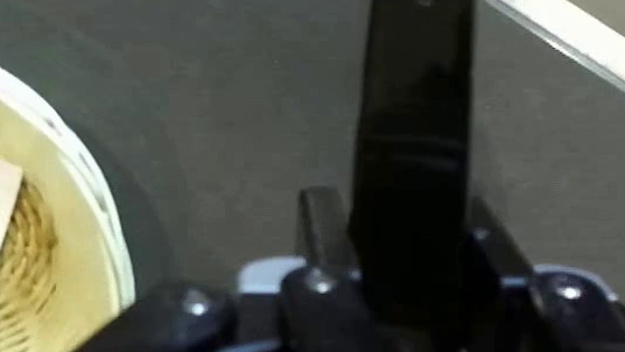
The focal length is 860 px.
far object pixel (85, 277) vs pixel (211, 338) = pixel (85, 277)
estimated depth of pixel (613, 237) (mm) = 293
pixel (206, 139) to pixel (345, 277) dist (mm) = 170
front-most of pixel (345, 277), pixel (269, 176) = pixel (345, 277)
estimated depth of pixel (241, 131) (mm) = 291
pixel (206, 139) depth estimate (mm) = 293
